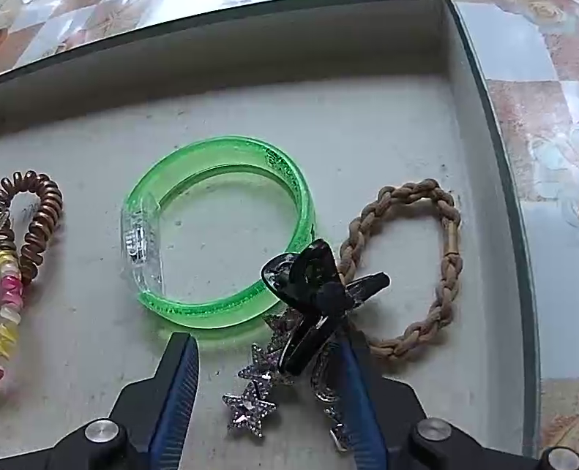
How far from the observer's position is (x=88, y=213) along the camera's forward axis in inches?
7.53

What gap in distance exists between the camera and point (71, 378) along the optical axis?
5.98 inches

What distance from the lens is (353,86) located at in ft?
0.633

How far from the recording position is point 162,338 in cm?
15.3

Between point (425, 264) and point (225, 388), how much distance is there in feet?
0.254

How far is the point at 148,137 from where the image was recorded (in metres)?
0.206

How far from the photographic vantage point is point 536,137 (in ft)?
0.534

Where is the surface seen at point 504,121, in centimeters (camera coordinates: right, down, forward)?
(9.1, -4.7, 17.0)

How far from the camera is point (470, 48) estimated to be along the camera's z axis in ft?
0.474

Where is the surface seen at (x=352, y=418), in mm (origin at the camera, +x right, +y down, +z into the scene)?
(15, 41, 95)

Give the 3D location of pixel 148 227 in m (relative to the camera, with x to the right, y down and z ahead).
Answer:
(-0.053, -0.003, 0.165)

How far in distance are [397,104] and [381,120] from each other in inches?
0.45

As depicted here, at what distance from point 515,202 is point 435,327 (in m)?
0.045

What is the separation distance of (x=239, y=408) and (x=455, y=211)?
3.75 inches

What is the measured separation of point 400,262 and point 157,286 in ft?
0.282

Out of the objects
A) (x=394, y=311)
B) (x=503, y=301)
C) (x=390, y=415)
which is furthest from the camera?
(x=394, y=311)

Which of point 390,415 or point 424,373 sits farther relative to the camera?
point 424,373

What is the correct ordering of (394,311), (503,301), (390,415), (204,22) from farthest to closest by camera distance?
(204,22), (394,311), (503,301), (390,415)

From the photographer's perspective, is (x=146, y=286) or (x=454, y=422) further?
(x=146, y=286)

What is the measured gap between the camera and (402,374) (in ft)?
0.429

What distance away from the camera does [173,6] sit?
0.913 feet

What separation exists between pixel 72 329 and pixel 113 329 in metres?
0.021

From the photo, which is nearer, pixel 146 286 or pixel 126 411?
pixel 126 411
